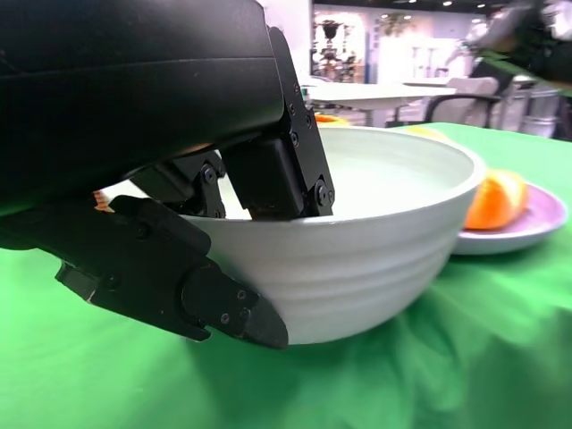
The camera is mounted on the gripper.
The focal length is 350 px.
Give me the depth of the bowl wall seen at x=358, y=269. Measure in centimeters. It's roughly 13.9 centimeters from the lens.
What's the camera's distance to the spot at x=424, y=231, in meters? I'd estimate 0.142 meters.
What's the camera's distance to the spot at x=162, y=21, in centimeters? I'd say 7.4 centimeters.
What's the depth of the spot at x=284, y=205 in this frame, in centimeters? 12.9 centimeters from the camera.
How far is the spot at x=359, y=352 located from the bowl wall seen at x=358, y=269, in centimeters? Approximately 6.7 centimeters.
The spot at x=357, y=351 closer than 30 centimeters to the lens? yes
